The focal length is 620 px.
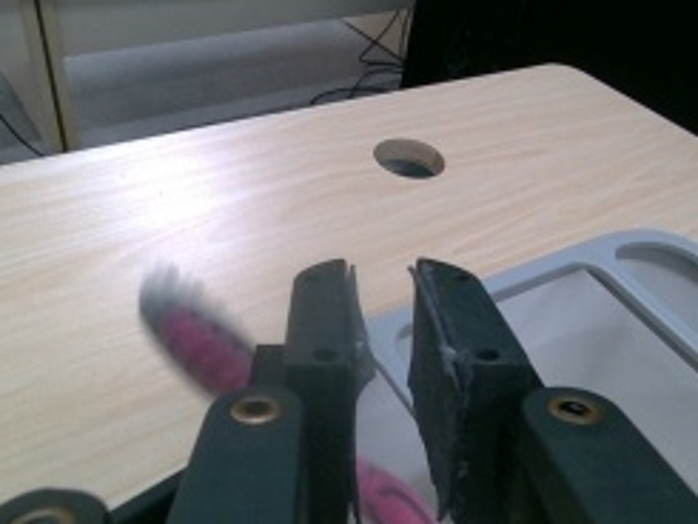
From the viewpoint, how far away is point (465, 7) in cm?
141.2

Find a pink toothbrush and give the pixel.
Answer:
(189, 326)

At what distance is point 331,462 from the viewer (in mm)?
79

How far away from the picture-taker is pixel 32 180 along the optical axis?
1.152ft

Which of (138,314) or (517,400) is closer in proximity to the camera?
(517,400)

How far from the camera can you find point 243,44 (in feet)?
6.43

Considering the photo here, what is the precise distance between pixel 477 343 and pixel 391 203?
30.6 cm

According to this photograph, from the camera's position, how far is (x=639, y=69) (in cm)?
114.9

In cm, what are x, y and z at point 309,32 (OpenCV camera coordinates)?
(-13.6, -76.8, 208.3)

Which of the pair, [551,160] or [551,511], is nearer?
[551,511]

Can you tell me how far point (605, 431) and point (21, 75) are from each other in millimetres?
1519

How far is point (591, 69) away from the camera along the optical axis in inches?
48.90

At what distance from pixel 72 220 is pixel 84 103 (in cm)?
146.3

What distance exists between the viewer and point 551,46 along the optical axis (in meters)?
1.30

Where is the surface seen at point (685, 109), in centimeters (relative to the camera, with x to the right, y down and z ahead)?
(58.2, -26.4, 109.9)

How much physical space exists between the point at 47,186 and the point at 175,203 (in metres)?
0.07

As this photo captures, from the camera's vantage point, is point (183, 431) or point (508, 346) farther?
point (183, 431)

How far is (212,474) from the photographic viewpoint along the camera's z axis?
0.06 meters
